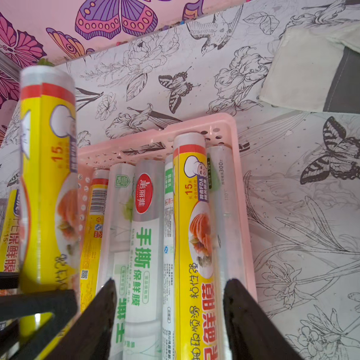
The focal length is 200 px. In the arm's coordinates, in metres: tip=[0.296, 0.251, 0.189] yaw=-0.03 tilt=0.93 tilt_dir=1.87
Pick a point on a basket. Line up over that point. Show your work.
Basket: at (231, 131)
Going straight down, the gripper lands at: (223, 280)
Error right in the picture ≈ 0.028 m
Error up in the picture ≈ 0.138 m
Picture right, in the arm's axes = (cos(yaw), sin(yaw)) = (cos(-0.03), sin(-0.03)) = (1.000, -0.030)
Picture up, in the arm's axes = (-sin(yaw), cos(yaw)) = (0.030, 1.000)
Move = error right * picture right + error up * picture up = 0.028 * (1.000, -0.030) + 0.138 * (0.030, 1.000) = (0.032, 0.137) m
New position = tip + move = (0.296, 0.251) + (0.032, 0.137) = (0.328, 0.388) m
Length of the move = sqrt(0.032^2 + 0.137^2) = 0.141 m
Lined up before the move (within 0.02 m)? 0.141 >= 0.02, so no
